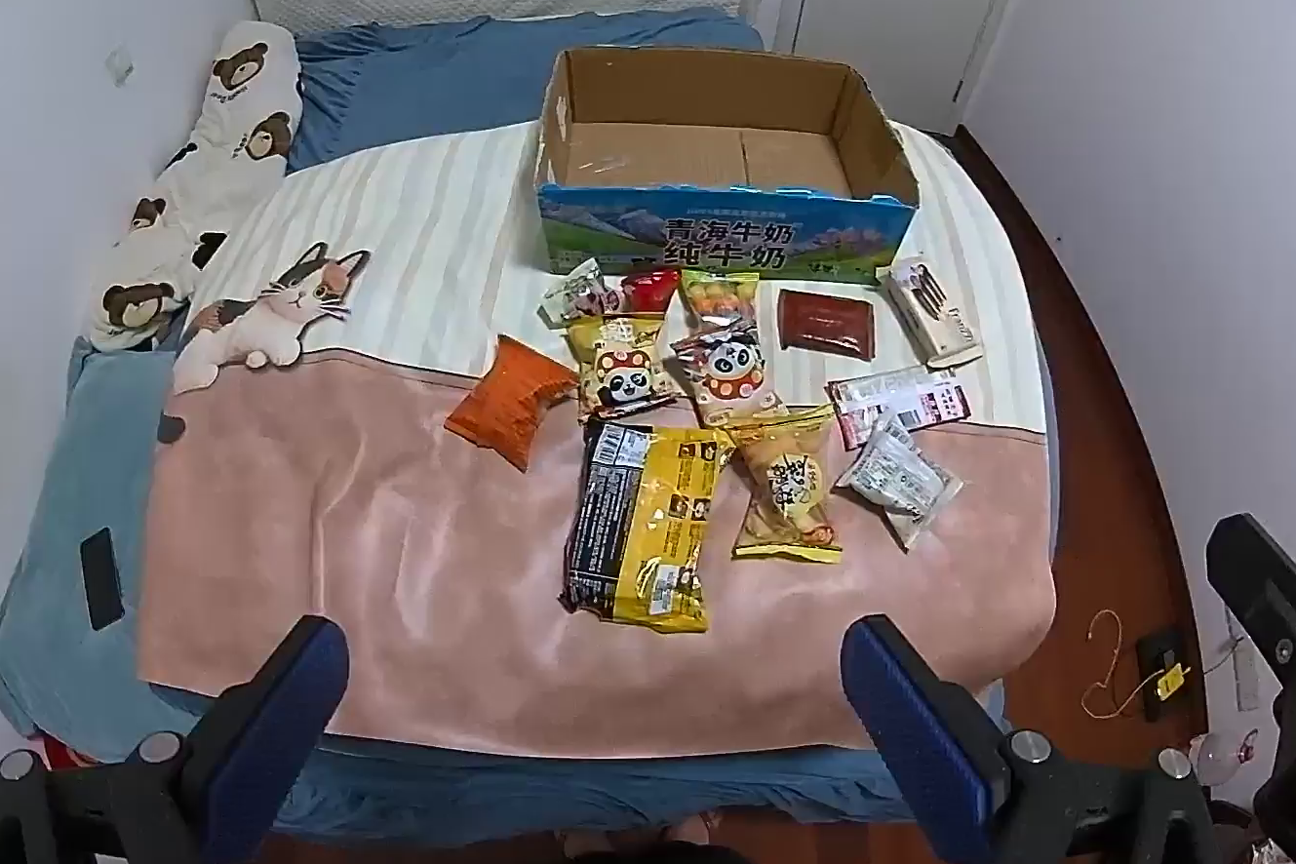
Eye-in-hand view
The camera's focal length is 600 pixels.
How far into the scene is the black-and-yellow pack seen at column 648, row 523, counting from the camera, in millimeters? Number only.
408
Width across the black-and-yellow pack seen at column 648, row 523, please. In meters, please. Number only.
0.091
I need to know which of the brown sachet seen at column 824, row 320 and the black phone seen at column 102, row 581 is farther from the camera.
black phone
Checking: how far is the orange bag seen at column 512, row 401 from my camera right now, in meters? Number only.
0.445
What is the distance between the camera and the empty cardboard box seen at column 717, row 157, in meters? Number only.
0.536
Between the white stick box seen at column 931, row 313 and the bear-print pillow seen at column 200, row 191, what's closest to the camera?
white stick box
